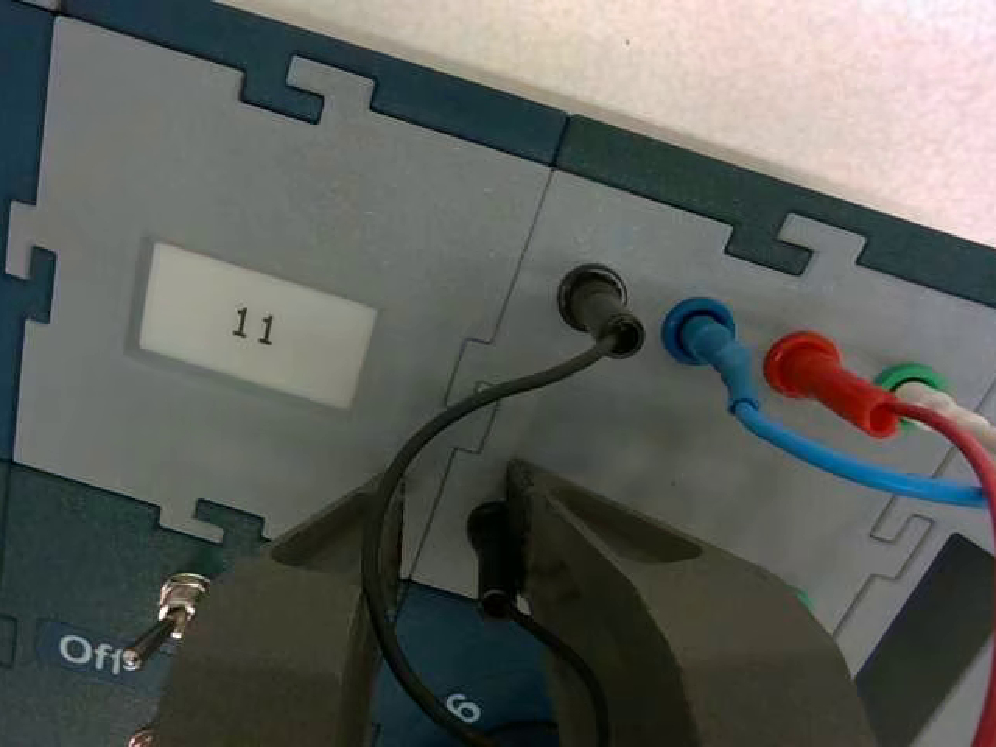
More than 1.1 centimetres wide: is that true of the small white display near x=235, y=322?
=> Yes
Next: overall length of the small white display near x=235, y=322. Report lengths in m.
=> About 0.049 metres
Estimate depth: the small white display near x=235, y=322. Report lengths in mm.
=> About 144 millimetres
